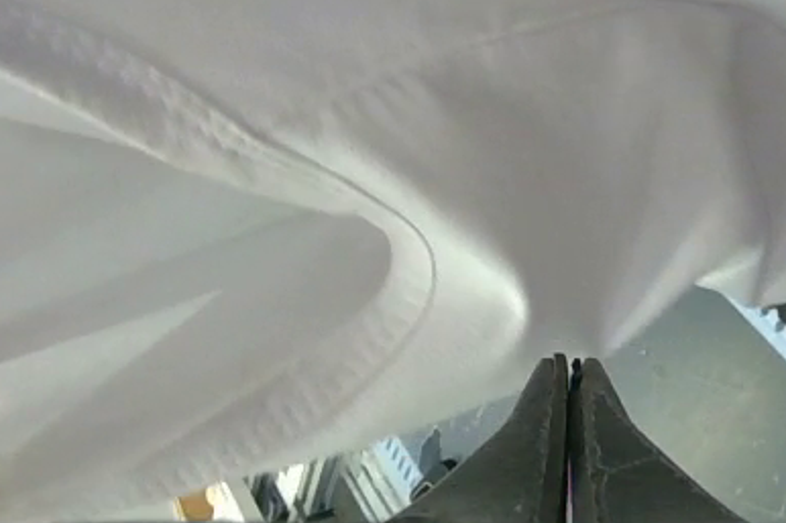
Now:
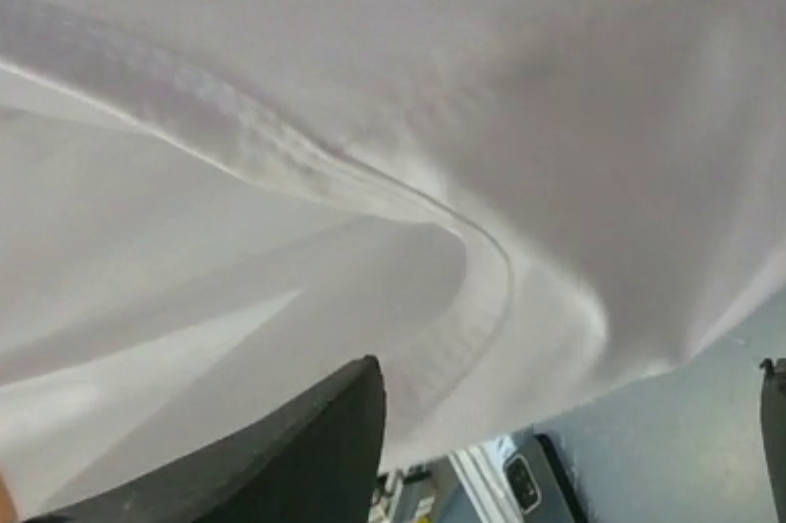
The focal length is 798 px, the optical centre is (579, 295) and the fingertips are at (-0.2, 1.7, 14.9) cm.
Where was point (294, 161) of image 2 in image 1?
[219, 145]
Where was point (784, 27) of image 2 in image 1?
[689, 36]
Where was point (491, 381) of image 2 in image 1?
[414, 368]
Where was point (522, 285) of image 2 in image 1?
[443, 274]
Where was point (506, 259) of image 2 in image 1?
[428, 249]
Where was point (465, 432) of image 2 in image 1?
[388, 417]
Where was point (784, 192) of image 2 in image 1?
[693, 189]
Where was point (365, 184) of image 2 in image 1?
[289, 169]
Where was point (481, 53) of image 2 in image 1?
[405, 48]
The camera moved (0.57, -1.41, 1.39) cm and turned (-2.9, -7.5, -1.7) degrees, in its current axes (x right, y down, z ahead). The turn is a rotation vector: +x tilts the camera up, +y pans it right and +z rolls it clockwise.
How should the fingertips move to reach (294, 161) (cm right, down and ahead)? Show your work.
Match in image 1: (219, 145)
Lens distortion: small
Corrected for the turn = (219, 145) rotated by (2.9, 7.5, 1.7) degrees = (340, 102)
Disparity in y = 102 − 161 = -59 px
Pixels from centre = 102 − 295 = -193 px
Depth = (focal length × move down − pixels from centre × move ahead) / disparity = (798 × (-1.41) − (-193) × 1.39) / (-59) = (-1125.18 − (-268.27)) / (-59) = -856.91 / (-59) = 14.5 cm
Right of the camera = (x − centre x) × depth / focal length = (294 − 579) × 14.5 / 798 = -5.2 cm
Down from the camera = (y − centre y) × depth / focal length = (161 − 295) × 14.5 / 798 = -2.4 cm
From the fingertips = (right, down, depth) − fingertips = (-5.2, -2.4, 14.5) − (-0.2, 1.7, 14.9) = (-5.0, -4.1, -0.4) cm
Between the fingers? no
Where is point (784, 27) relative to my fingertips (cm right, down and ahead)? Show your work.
Match in image 1: (689, 36)
Lens distortion: small
Corrected for the turn = (689, 36) rotated by (2.9, 7.5, 1.7) degrees = (810, -12)
Disparity in y = -12 − 27 = -39 px
Pixels from centre = -12 − 295 = -307 px
Depth = (focal length × move down − pixels from centre × move ahead) / disparity = (798 × (-1.41) − (-307) × 1.39) / (-39) = (-1125.18 − (-426.73)) / (-39) = -698.45 / (-39) = 17.9 cm
Right of the camera = (x − centre x) × depth / focal length = (784 − 579) × 17.9 / 798 = 4.6 cm
Down from the camera = (y − centre y) × depth / focal length = (27 − 295) × 17.9 / 798 = -6.0 cm
From the fingertips = (right, down, depth) − fingertips = (4.6, -6.0, 17.9) − (-0.2, 1.7, 14.9) = (4.8, -7.7, 3.0) cm
Between the fingers? no
